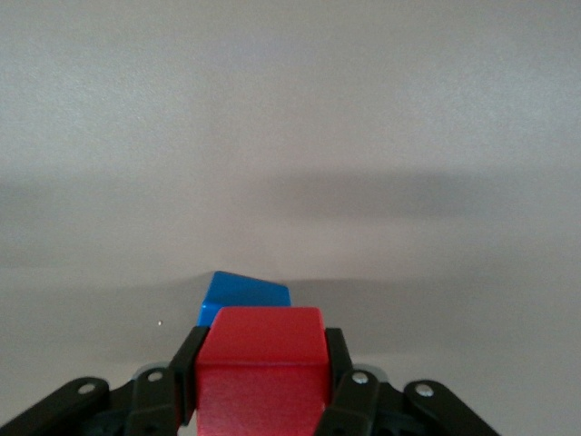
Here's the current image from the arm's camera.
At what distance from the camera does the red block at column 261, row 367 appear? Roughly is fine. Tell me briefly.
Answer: 5 in.
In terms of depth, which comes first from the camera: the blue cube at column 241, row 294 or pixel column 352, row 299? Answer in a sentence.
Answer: Pretty sure it's the blue cube at column 241, row 294.
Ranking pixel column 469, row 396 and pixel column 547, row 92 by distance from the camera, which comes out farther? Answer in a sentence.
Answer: The more distant is pixel column 469, row 396.
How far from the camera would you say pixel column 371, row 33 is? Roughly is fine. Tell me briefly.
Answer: About 8 in.
